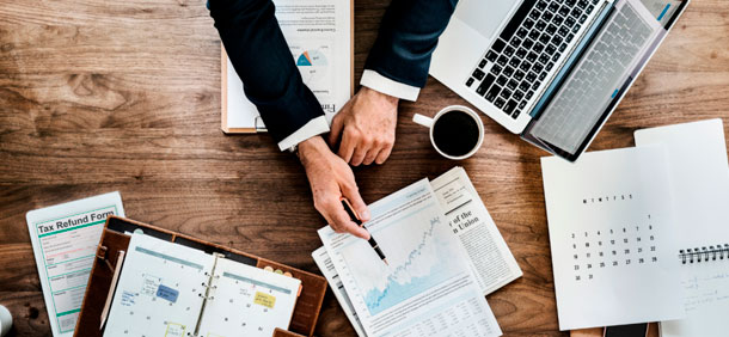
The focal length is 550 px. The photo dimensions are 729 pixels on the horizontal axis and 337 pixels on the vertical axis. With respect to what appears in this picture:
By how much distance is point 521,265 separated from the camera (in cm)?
127

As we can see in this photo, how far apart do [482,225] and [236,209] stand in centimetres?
58

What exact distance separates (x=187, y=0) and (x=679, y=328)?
4.50 feet

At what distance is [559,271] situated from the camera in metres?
1.26

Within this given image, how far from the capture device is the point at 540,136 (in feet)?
4.08

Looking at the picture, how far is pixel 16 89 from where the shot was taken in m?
1.30

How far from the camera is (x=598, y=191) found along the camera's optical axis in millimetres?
1266

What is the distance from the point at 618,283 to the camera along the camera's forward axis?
1251 mm

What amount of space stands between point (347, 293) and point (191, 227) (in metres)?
0.39

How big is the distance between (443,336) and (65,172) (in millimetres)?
964

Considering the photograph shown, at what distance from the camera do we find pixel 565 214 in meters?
1.27

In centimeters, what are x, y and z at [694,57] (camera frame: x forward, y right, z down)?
(129, 78, -26)

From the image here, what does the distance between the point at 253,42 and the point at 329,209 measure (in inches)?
15.5

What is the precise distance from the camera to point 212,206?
1.28 metres

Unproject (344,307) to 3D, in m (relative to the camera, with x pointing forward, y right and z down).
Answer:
(1.25, -0.05, 0.32)

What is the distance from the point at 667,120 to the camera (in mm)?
1281

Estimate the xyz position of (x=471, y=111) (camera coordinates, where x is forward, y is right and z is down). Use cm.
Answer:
(120, 23, -12)

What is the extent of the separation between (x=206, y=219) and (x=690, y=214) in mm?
1128
